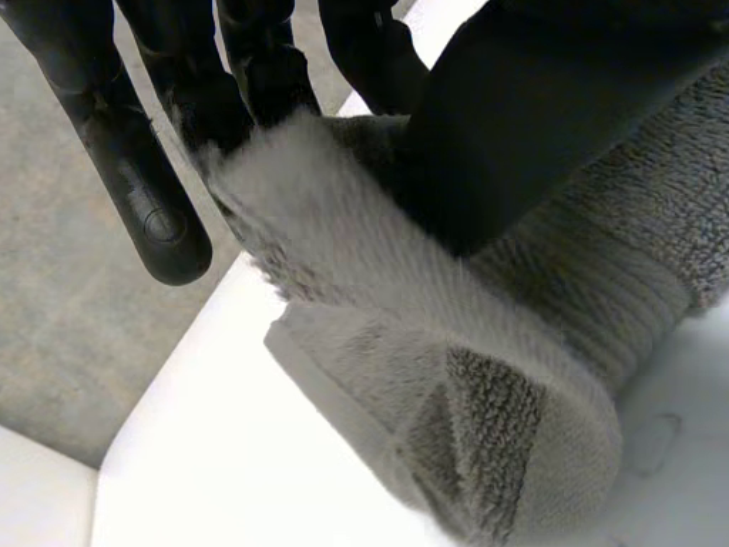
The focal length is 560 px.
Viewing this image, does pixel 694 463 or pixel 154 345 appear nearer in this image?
pixel 694 463

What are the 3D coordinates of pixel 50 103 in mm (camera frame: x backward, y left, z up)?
(-567, 331, 180)

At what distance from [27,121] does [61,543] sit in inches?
16.29

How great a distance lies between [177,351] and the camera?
2.079ft

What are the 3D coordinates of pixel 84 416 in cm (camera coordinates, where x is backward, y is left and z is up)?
(-62.8, 32.3, -16.6)

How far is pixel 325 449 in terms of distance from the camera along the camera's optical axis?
0.877 feet

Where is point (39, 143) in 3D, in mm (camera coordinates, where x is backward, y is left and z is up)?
(-568, 344, 138)

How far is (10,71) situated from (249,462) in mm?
488

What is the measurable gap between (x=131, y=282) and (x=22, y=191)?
14.8 centimetres

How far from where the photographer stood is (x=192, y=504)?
0.36m

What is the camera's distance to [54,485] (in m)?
0.55

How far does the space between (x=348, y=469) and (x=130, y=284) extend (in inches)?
18.45

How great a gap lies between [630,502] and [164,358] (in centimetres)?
59.5

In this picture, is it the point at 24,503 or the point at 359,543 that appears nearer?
the point at 359,543

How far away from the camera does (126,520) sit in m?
0.45

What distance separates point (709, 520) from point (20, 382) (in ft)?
2.15

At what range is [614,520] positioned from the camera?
0.14 m

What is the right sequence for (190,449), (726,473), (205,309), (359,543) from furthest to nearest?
(205,309), (190,449), (359,543), (726,473)

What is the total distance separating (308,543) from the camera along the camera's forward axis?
0.24 meters

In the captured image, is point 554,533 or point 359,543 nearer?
point 554,533

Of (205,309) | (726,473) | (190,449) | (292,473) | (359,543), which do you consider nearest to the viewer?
(726,473)

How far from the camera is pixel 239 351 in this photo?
17.92 inches

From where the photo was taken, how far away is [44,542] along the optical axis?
1.506ft
